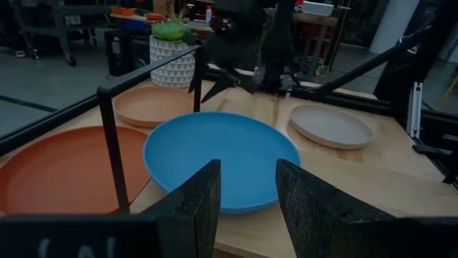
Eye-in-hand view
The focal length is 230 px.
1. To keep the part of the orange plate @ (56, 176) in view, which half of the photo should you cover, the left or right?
right
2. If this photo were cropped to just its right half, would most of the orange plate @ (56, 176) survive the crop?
no
